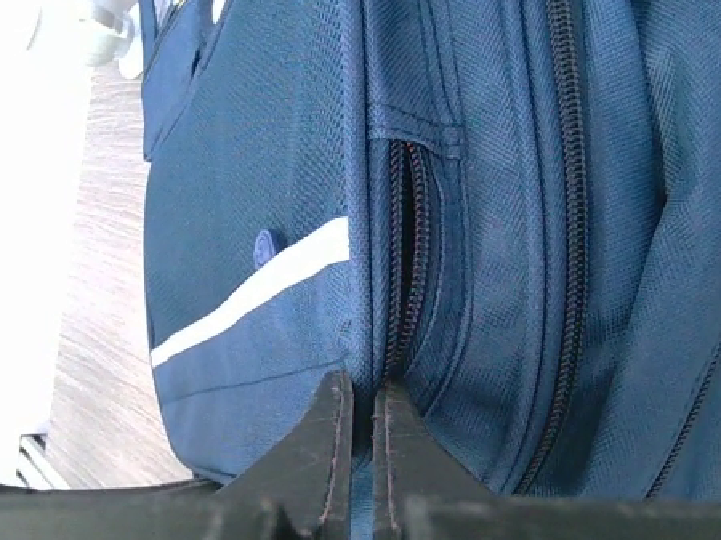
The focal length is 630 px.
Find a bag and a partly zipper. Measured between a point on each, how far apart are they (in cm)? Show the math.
Bag: pixel (476, 169), depth ≈ 14.5 cm
Partly zipper: pixel (409, 161), depth ≈ 14.1 cm
Difference across the image ≈ 1.6 cm
Depth difference = 14.5 - 14.1 = 0.4 cm
Straight-line distance = √(difference across the image² + depth difference²) = √(1.6² + 0.4²) = 1.6 cm
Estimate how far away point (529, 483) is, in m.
0.156
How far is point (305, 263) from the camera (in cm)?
16.7
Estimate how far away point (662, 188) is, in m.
0.150
